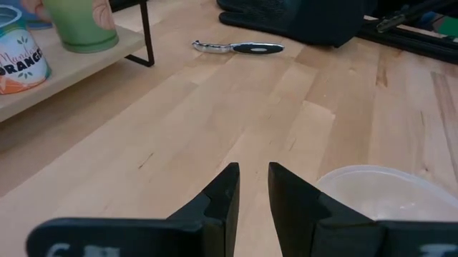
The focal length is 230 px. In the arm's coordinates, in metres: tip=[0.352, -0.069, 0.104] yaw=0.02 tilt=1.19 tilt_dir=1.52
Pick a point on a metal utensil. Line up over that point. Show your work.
Metal utensil: pixel (248, 47)
Spot straight below the gripper: (222, 254)
Gap right in the image ~ 0.032 m
Gap up in the image ~ 0.327 m
Image right, in the arm's axes = (cos(yaw), sin(yaw)) = (cos(0.02), sin(0.02)) = (1.000, 0.020)
Image up, in the arm's axes = (-sin(yaw), cos(yaw)) = (-0.020, 1.000)
Move = gap right * image right + gap up * image up = 0.032 * (1.000, 0.020) + 0.327 * (-0.020, 1.000) = (0.025, 0.328) m
Target = tip + move = (0.352, -0.069) + (0.025, 0.328) = (0.377, 0.259) m
Length of the move = sqrt(0.025**2 + 0.328**2) = 0.329 m
Lined up before moving (within 0.02 m)? 0.329 >= 0.02, so no
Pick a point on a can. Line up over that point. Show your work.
Can: pixel (24, 67)
Spot straight below the gripper: (222, 254)
Gap right in the image ~ -0.196 m
Gap up in the image ~ 0.128 m
Image right, in the arm's axes = (cos(yaw), sin(yaw)) = (cos(0.02), sin(0.02)) = (1.000, 0.020)
Image up, in the arm's axes = (-sin(yaw), cos(yaw)) = (-0.020, 1.000)
Move = gap right * image right + gap up * image up = -0.196 * (1.000, 0.020) + 0.128 * (-0.020, 1.000) = (-0.199, 0.124) m
Target = tip + move = (0.352, -0.069) + (-0.199, 0.124) = (0.153, 0.055) m
Length of the move = sqrt((-0.199)**2 + 0.124**2) = 0.234 m
Lined up before moving (within 0.02 m)? 0.234 >= 0.02, so no
